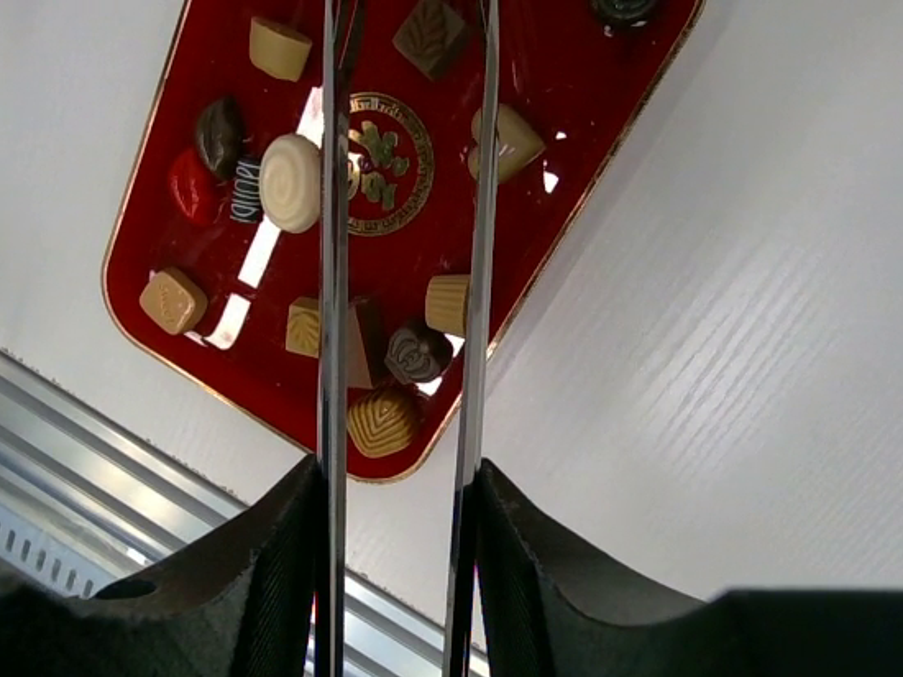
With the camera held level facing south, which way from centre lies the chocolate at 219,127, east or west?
east
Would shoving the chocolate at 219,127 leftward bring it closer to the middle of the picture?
no
